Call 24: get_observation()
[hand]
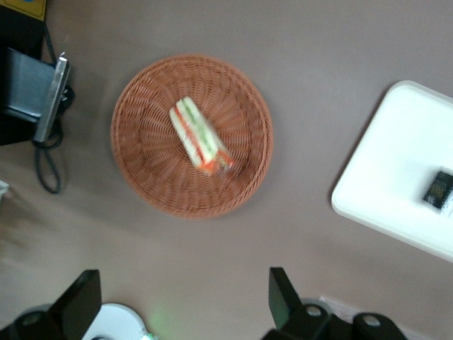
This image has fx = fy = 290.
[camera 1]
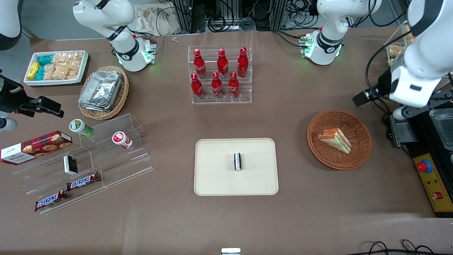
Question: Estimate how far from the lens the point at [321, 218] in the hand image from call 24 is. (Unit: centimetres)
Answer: approximately 59.0 centimeters

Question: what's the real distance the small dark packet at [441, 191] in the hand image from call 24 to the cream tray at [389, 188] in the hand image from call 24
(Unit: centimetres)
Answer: approximately 8.2 centimeters

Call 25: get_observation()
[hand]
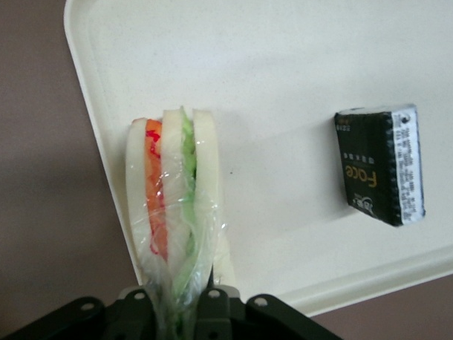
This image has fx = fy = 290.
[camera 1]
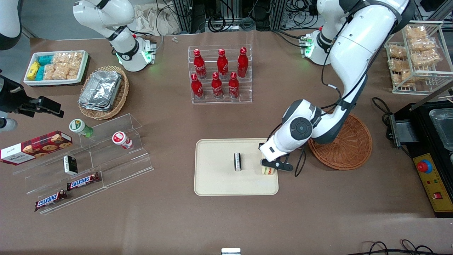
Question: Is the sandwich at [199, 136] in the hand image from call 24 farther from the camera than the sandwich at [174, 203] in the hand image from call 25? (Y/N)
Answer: Y

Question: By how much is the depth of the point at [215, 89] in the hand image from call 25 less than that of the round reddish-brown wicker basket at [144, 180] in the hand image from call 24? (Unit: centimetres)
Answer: 36.2 centimeters

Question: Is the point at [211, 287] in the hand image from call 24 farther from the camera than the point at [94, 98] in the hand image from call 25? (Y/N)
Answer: Y

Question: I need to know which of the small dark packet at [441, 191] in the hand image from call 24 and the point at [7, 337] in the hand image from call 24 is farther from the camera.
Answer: the small dark packet at [441, 191] in the hand image from call 24

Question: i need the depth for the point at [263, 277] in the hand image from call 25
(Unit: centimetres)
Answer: approximately 23.4 centimeters

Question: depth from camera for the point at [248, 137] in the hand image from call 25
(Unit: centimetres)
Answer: approximately 21.4 centimeters

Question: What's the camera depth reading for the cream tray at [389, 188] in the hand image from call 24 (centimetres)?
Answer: approximately 56.6 centimeters

